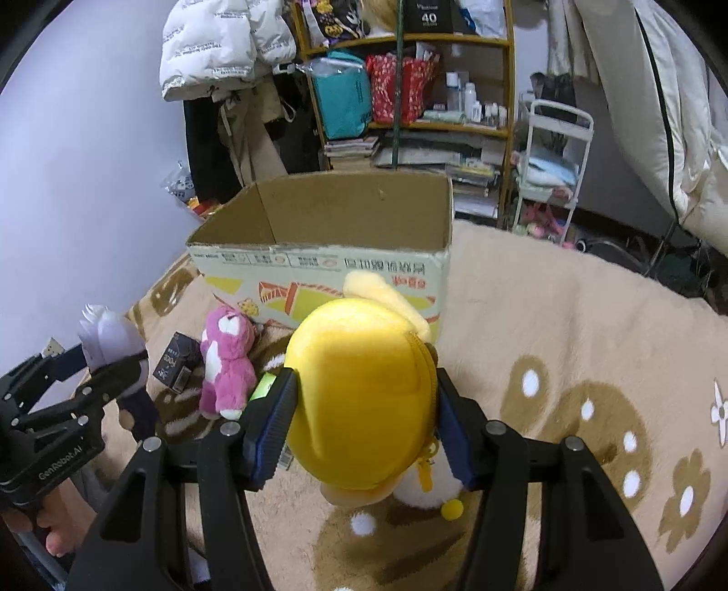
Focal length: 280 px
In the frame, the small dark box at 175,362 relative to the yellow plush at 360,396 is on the left.
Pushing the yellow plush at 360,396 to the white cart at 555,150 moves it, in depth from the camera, farther
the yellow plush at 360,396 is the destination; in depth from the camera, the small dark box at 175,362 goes closer
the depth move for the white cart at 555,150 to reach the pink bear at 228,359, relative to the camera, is closer
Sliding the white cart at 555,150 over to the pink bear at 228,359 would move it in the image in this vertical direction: down.
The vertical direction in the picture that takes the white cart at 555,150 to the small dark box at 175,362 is down.
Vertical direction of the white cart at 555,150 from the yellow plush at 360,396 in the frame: up
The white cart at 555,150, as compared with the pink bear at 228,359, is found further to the right in the image.
